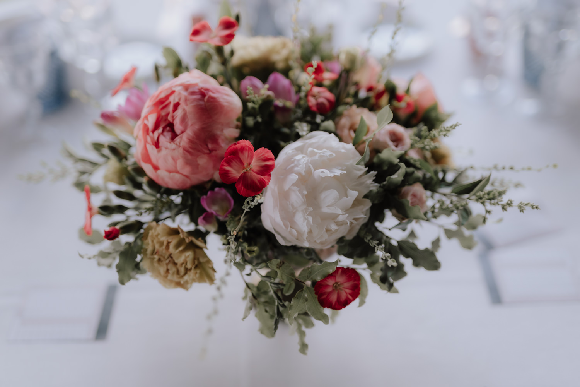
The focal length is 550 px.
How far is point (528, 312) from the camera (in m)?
0.711
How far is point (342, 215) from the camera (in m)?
0.468
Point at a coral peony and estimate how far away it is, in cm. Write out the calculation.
Position in the image: (186, 130)
Endpoints: (156, 182), (215, 81)
Size in pixels = sqrt((215 - 156)**2 + (182 - 81)**2) = 117 px
Actual size ~ 10.5 cm
Depth = focal length * actual size / size in pixels = 550 * 10.5 / 117 = 49.4 cm
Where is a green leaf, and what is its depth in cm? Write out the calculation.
Position in the image: (318, 271)
Endpoints: (298, 278), (337, 264)
Size in pixels = sqrt((337 - 298)**2 + (278 - 264)**2) = 41 px
Actual size ~ 3.7 cm
Depth = focal length * actual size / size in pixels = 550 * 3.7 / 41 = 49.6 cm
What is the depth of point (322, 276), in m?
0.487
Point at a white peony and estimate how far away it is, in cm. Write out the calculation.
Position in the image: (317, 192)
Endpoints: (287, 245), (345, 142)
Size in pixels = sqrt((345 - 287)**2 + (245 - 142)**2) = 118 px
Actual size ~ 10.0 cm
Depth = focal length * actual size / size in pixels = 550 * 10.0 / 118 = 46.6 cm
